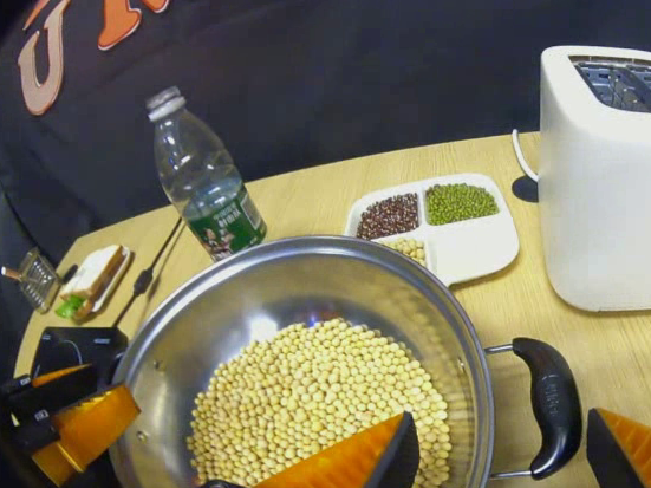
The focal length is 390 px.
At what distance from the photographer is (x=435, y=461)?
6.81 inches

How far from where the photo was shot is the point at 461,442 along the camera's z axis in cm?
16.9

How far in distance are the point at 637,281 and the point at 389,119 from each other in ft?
1.535

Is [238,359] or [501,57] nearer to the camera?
[238,359]

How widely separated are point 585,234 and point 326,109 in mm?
480

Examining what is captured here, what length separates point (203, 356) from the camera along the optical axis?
29.9 centimetres

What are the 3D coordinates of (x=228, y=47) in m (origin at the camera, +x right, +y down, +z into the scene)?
(-0.192, -0.333, 0.517)

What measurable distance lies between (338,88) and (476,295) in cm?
42.4

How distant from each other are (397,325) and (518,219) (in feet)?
0.577

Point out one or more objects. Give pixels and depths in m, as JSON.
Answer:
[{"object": "pot", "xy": [269, 293], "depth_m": 0.302}, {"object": "white toaster", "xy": [648, 175], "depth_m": 0.129}]

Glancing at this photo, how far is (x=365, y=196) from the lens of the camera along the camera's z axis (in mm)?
420

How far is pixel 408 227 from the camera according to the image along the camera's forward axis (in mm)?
357

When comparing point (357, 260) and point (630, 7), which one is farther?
point (630, 7)

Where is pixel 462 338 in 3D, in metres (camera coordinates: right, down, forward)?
(0.063, 0.051, 0.165)

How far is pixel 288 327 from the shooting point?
0.303m

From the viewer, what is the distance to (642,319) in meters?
0.184

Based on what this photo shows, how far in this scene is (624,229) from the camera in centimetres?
15.3

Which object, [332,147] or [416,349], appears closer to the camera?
[416,349]
